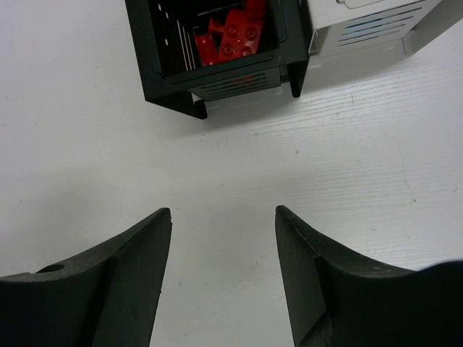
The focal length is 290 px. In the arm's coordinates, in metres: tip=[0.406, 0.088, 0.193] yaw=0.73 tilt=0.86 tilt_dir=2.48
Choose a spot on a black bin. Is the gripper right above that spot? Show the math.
Black bin: pixel (155, 65)
Going straight down, the gripper lands at: (258, 188)
Gap right in the image ≈ -0.050 m
Gap up in the image ≈ 0.089 m
Image right, in the arm's axes = (cos(yaw), sin(yaw)) = (cos(0.73), sin(0.73)) = (0.745, 0.667)
Image up, in the arm's axes = (-sin(yaw), cos(yaw)) = (-0.667, 0.745)
Move = gap right · image right + gap up · image up = -0.050 · (0.745, 0.667) + 0.089 · (-0.667, 0.745) = (-0.097, 0.033) m
Target = tip + move = (0.406, 0.088) + (-0.097, 0.033) = (0.309, 0.121) m
Distance to move = √((-0.097)² + 0.033²) = 0.102 m
Lined up (within 0.02 m)? 0.102 ≥ 0.02, so no
